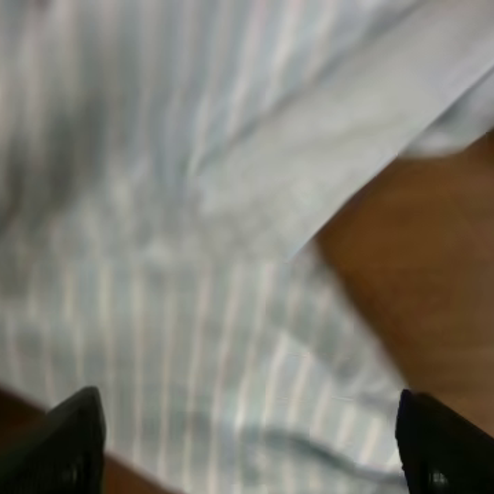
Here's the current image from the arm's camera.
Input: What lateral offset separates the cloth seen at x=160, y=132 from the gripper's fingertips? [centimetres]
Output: Roughly 3.3 centimetres to the left.
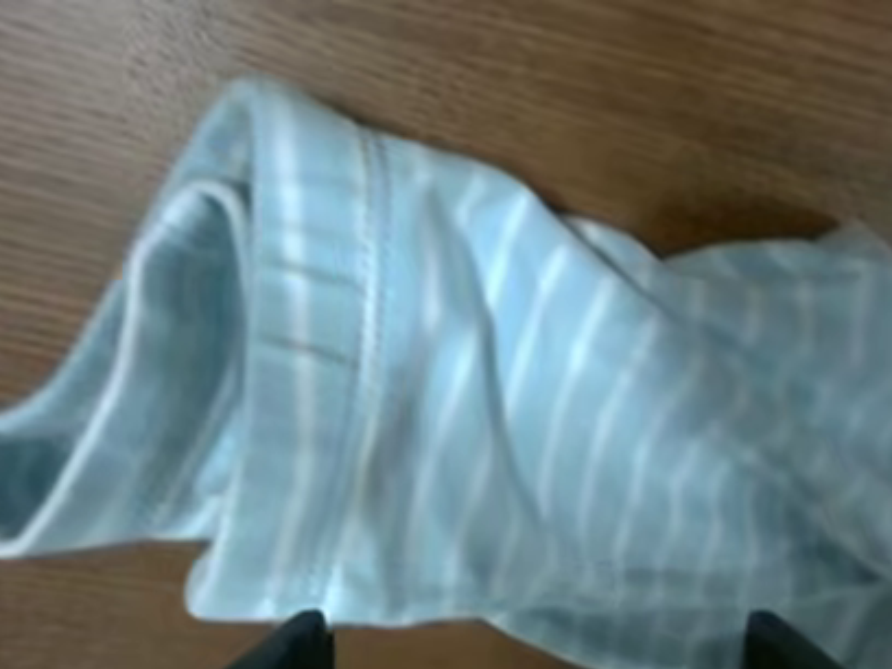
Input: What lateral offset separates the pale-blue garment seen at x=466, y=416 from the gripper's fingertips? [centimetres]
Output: Roughly 1.4 centimetres to the left.
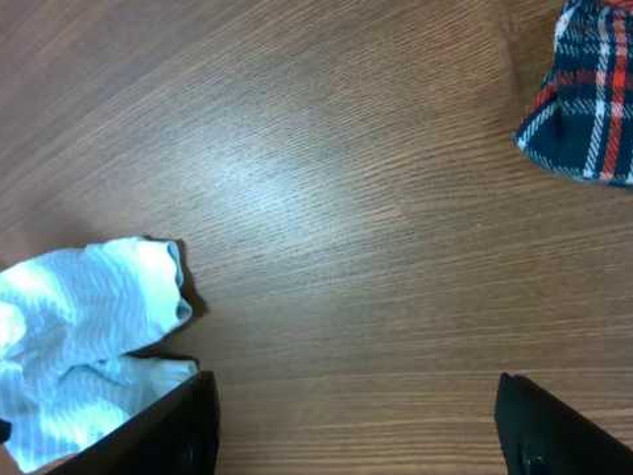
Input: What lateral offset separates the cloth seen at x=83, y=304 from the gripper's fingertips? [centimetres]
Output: Roughly 22.5 centimetres to the left.
